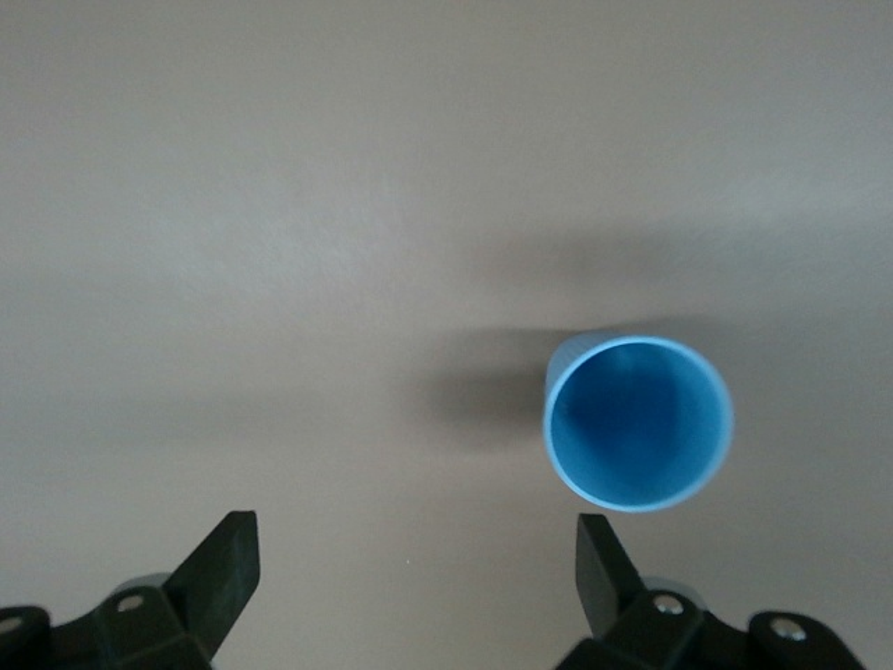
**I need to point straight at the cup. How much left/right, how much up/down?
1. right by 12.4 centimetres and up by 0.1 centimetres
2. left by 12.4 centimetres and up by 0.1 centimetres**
1.

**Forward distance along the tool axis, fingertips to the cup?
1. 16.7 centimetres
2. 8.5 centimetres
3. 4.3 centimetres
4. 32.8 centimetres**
1.

